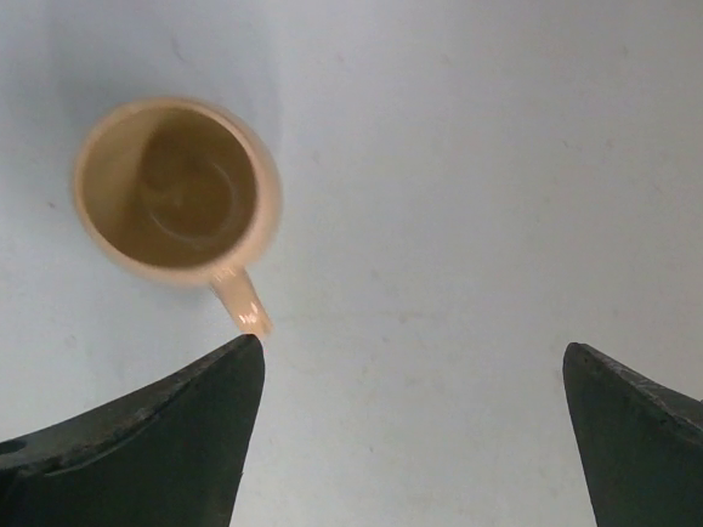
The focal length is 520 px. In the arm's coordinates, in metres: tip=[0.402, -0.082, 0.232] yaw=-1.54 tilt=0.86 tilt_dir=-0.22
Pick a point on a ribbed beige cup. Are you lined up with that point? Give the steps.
Ribbed beige cup: pixel (176, 181)
Spot straight below the gripper: (327, 301)
Gap right in the picture ~ -0.094 m
Gap up in the picture ~ 0.078 m
Picture right, in the arm's axes = (cos(yaw), sin(yaw)) = (cos(-1.54), sin(-1.54)) = (0.031, -1.000)
Picture up, in the arm's axes = (-sin(yaw), cos(yaw)) = (1.000, 0.031)
Move = gap right * picture right + gap up * picture up = -0.094 * (0.031, -1.000) + 0.078 * (1.000, 0.031) = (0.075, 0.096) m
Target = tip + move = (0.402, -0.082) + (0.075, 0.096) = (0.477, 0.014) m
Length of the move = sqrt(0.075**2 + 0.096**2) = 0.122 m
Lined up (within 0.02 m)? 0.122 >= 0.02, so no
